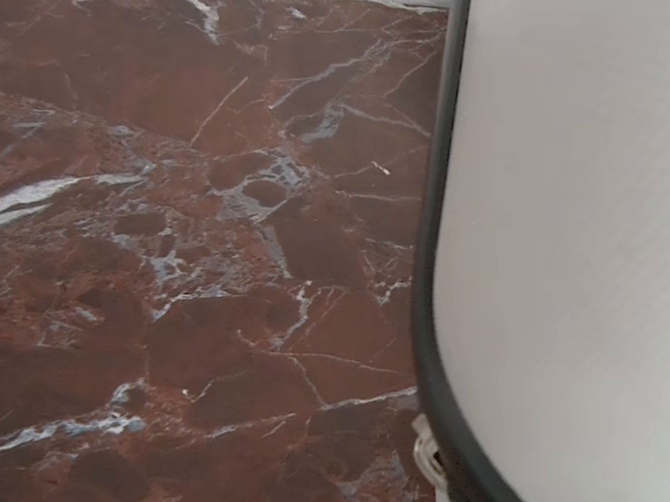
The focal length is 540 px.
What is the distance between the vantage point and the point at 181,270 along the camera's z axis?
0.27 metres

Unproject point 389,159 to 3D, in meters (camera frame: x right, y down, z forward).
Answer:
(0.032, -0.046, 0.307)

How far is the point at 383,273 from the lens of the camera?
0.848ft

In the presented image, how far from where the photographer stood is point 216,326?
0.24m

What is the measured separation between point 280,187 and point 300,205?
1.5 centimetres

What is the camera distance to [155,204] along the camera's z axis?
291 mm

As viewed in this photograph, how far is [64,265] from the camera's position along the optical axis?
0.886ft

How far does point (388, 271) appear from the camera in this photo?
10.21 inches

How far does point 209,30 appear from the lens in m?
0.38

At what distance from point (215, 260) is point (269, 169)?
0.194 feet

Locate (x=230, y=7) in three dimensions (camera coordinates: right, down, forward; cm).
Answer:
(-5.8, -14.0, 39.6)

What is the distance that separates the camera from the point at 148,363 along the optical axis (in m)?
0.24

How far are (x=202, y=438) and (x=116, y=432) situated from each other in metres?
0.03

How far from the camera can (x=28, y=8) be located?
0.39 meters

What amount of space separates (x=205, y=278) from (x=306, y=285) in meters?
0.04

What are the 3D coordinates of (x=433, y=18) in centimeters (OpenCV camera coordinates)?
(7.2, -15.0, 39.4)

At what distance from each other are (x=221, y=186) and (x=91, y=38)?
0.14 m
